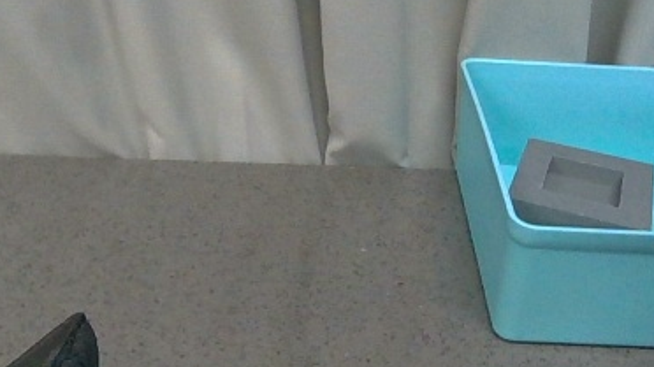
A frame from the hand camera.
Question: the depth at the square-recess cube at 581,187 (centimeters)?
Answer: 49.1 centimetres.

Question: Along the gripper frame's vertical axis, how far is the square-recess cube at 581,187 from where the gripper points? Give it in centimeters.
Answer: The gripper's vertical error to the square-recess cube at 581,187, expressed in its own frame, is 16.9 centimetres down.

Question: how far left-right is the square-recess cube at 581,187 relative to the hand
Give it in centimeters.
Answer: 17.7 centimetres right to line up with the square-recess cube at 581,187.

